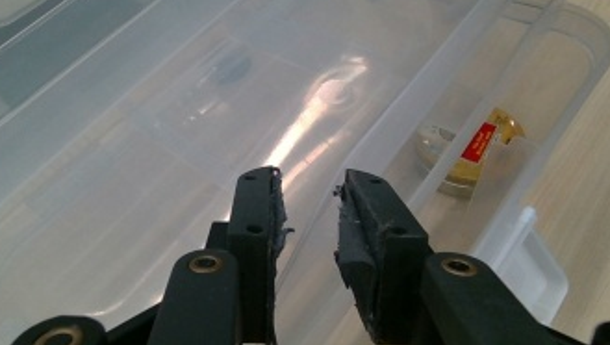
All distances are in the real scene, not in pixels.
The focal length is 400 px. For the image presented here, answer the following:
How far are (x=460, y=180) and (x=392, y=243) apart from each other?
0.730ft

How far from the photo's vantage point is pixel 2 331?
253 millimetres

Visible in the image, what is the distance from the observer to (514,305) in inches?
2.54

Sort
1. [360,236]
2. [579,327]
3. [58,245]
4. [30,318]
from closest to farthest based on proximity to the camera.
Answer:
[360,236]
[579,327]
[30,318]
[58,245]

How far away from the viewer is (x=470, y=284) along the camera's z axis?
0.069 meters

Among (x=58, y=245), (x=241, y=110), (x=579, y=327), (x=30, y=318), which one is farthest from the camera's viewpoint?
(x=241, y=110)

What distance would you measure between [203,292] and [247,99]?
280 millimetres

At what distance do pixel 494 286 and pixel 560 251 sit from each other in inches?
9.02

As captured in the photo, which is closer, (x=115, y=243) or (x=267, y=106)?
(x=115, y=243)

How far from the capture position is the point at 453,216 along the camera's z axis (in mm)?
274

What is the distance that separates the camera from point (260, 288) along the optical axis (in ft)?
0.245

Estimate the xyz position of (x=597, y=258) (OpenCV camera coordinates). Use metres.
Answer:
(0.176, 0.052, 0.253)

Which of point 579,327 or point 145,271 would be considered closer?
point 579,327

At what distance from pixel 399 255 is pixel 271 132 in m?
0.255

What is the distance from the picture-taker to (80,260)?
0.274 m

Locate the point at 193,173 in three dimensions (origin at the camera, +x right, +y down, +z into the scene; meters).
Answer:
(-0.087, 0.001, 0.308)

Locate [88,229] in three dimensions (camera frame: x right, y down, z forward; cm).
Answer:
(-16.0, 4.2, 28.4)

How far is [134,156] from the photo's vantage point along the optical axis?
0.313 m

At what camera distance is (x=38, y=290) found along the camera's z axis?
263 millimetres

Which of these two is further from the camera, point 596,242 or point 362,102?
point 362,102

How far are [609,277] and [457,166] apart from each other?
0.107m

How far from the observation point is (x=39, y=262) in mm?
272

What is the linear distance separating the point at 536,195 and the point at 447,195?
60mm
